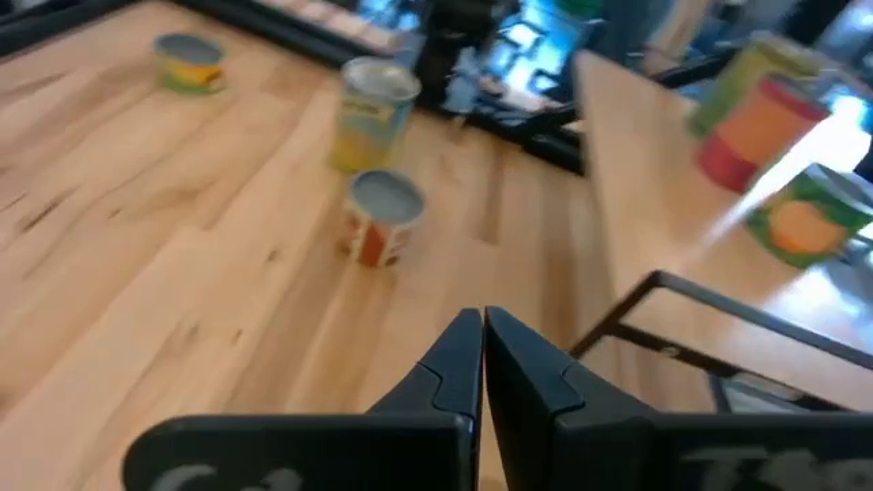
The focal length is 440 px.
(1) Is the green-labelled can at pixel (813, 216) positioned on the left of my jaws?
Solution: No.
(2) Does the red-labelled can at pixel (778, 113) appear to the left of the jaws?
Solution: No.
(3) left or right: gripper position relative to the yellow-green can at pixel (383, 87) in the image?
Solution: Right.
